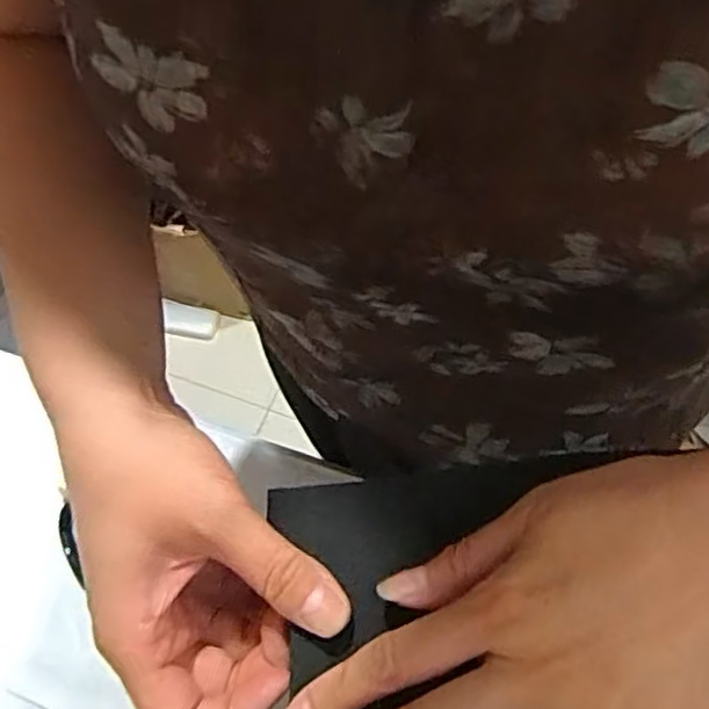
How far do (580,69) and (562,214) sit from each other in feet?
0.15

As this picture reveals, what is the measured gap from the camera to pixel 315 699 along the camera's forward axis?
0.24 m

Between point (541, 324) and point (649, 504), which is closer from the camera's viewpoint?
point (649, 504)

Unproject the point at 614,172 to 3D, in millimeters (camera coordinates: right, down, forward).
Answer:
(73, -50, 196)

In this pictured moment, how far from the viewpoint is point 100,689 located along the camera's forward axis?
582mm

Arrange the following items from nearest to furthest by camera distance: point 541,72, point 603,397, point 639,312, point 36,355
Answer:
1. point 541,72
2. point 639,312
3. point 36,355
4. point 603,397

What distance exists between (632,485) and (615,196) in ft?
0.29

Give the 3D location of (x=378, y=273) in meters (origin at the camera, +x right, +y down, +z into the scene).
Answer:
(0.011, -0.029, 0.265)

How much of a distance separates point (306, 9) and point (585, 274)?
0.367ft

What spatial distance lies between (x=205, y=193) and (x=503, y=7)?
4.72 inches

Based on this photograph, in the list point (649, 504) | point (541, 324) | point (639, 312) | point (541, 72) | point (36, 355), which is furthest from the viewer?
point (36, 355)

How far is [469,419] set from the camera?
1.236 feet

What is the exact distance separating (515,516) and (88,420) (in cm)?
15.9

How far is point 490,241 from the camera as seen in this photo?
0.768 ft

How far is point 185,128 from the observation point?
0.23 metres

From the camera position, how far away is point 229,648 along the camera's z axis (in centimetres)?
29.0

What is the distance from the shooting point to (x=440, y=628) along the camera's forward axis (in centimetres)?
22.2

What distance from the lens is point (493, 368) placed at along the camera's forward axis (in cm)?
32.1

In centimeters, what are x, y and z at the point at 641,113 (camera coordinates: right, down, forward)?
(7.4, -6.1, 18.1)

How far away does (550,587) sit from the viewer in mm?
210

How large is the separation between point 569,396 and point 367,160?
17.2 cm

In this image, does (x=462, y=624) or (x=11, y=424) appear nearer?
(x=462, y=624)

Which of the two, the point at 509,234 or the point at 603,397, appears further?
the point at 603,397
